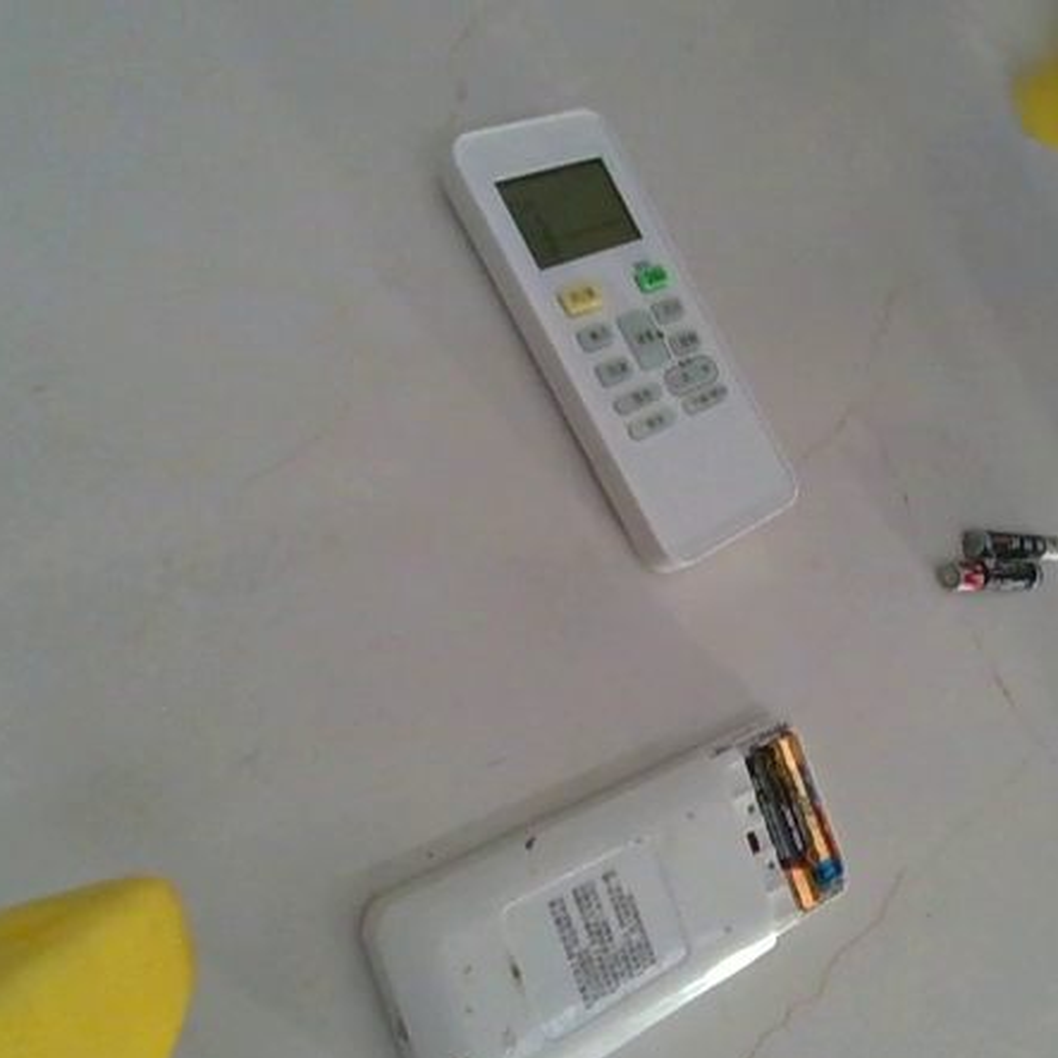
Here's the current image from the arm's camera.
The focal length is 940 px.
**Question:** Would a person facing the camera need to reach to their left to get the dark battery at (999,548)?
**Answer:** yes

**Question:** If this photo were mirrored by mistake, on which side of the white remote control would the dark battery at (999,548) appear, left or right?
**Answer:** left

